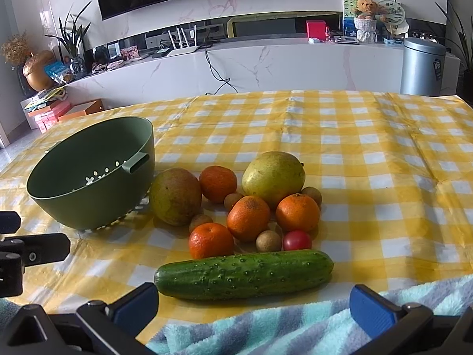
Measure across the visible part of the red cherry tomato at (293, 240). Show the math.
True span ≈ 2.6 cm
Edge pixels: (283, 241), (311, 239)
Span in the image = √((311 - 283)² + (241 - 239)²) = 28 px
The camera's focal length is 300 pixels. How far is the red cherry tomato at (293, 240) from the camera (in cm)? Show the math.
Depth = focal length · true span / span in the image = 300 · 2.6 / 28 = 27.9 cm
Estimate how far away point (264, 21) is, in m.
1.67
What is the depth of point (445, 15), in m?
1.33
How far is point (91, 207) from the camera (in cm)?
30.0
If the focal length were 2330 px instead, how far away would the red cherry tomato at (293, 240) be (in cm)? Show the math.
Depth = focal length · true span / span in the image = 2330 · 2.6 / 28 = 216.4 cm
